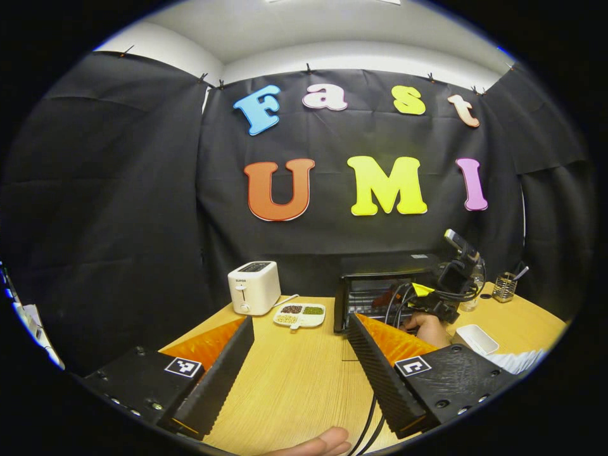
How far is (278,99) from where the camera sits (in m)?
0.82

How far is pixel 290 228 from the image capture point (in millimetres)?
798

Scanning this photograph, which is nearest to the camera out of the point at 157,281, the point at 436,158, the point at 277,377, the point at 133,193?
the point at 277,377

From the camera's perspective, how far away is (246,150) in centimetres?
82.7

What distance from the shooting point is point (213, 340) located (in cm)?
9.6

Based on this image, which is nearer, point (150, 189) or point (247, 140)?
point (150, 189)

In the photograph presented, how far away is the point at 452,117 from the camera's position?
68.1cm

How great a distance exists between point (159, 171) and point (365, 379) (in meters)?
0.91

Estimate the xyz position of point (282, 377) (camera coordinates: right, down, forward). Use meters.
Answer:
(-0.042, 0.335, 0.294)

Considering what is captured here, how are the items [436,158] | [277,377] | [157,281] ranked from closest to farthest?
[277,377] → [157,281] → [436,158]

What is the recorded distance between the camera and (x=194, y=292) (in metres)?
0.70

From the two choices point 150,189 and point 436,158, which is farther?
point 436,158

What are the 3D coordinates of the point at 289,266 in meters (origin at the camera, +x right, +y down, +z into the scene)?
(-0.057, 0.174, 0.793)

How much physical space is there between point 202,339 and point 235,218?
2.455ft

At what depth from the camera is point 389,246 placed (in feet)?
2.52

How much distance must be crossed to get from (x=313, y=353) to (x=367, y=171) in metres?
0.76

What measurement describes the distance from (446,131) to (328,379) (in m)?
1.17

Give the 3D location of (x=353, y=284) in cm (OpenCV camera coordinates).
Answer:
(11.0, 14.1, 42.6)

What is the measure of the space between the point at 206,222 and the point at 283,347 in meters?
0.65

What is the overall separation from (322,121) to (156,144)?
0.72 m

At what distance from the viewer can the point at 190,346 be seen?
0.08m

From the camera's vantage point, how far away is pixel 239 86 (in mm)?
815

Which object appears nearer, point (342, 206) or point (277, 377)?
point (277, 377)
